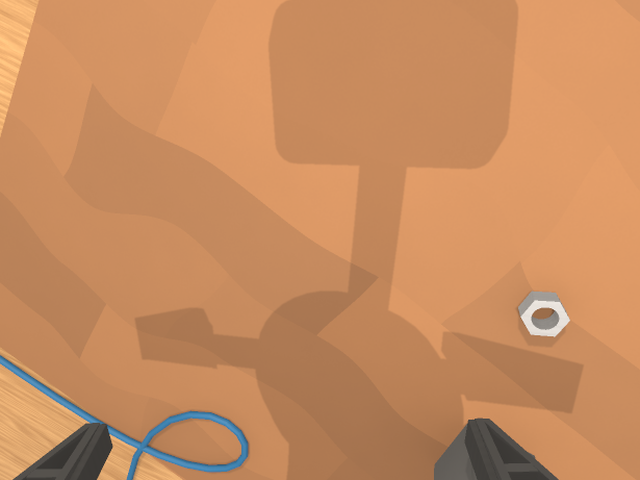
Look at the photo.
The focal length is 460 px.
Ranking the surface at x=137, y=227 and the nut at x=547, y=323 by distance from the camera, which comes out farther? the surface at x=137, y=227
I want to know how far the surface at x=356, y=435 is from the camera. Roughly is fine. about 8 inches
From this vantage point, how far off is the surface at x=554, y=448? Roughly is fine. about 7 inches
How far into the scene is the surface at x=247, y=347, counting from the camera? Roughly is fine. about 8 inches
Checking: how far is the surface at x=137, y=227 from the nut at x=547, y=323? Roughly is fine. about 6 inches
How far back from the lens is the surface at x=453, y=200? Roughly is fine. about 6 inches
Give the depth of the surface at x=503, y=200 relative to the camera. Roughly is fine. about 6 inches
